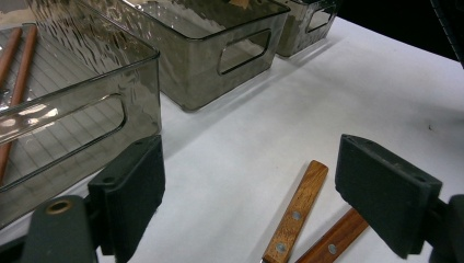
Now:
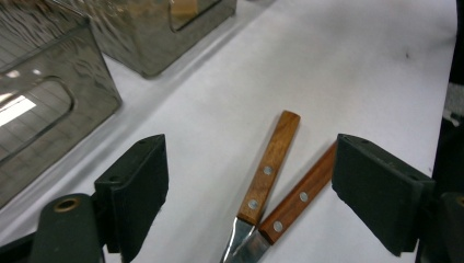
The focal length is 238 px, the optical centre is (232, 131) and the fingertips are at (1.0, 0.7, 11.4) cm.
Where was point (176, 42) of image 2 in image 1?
[218, 84]
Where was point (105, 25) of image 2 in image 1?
[162, 61]
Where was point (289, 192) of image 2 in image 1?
[317, 241]
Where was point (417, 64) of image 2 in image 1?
[439, 136]
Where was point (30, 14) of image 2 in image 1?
[104, 44]
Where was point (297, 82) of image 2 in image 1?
[325, 136]
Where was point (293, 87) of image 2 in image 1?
[322, 140]
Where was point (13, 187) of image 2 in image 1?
[50, 190]
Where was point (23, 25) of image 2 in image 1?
[91, 51]
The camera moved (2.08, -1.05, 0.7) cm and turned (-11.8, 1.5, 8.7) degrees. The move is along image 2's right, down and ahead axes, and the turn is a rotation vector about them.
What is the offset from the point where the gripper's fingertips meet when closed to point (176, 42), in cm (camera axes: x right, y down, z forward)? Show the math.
In image 1: (218, 84)
Lens distortion: small
With the camera's turn undone = (218, 84) rotated by (11.8, -1.5, -8.7) degrees = (199, 34)
Disparity in x = 199 − 176 = 23 px
Pixels from centre = 199 − 232 = -33 px
Depth = (focal length × move right − pixels from centre × move ahead) ÷ disparity = (238 × 2.08 − (-33) × 0.7) ÷ 23 = (495.04 − (-23.1)) ÷ 23 = 518.14 ÷ 23 = 22.5 cm
Right of the camera = (x − centre x) × depth ÷ focal length = (176 − 232) × 22.5 ÷ 238 = -5.3 cm
Down from the camera = (y − centre y) × depth ÷ focal length = (42 − 131) × 22.5 ÷ 238 = -8.4 cm
From the fingertips = (right, down, depth) − fingertips = (-5.3, -8.4, 22.5) − (1.0, 0.7, 11.4) = (-6.3, -9.1, 11.1) cm
Would the fingertips close on that exact spot? no
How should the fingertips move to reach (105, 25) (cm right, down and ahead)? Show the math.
In image 1: (162, 61)
Lens distortion: small
With the camera's turn undone = (162, 61) rotated by (11.8, -1.5, -8.7) degrees = (134, 16)
Disparity in x = 134 − 105 = 29 px
Pixels from centre = 134 − 232 = -98 px
Depth = (focal length × move right − pixels from centre × move ahead) ÷ disparity = (238 × 2.08 − (-98) × 0.7) ÷ 29 = (495.04 − (-68.6)) ÷ 29 = 563.64 ÷ 29 = 19.4 cm
Right of the camera = (x − centre x) × depth ÷ focal length = (105 − 232) × 19.4 ÷ 238 = -10.4 cm
Down from the camera = (y − centre y) × depth ÷ focal length = (25 − 131) × 19.4 ÷ 238 = -8.6 cm
From the fingertips = (right, down, depth) − fingertips = (-10.4, -8.6, 19.4) − (1.0, 0.7, 11.4) = (-11.4, -9.3, 8.0) cm
Would the fingertips close on that exact spot? no
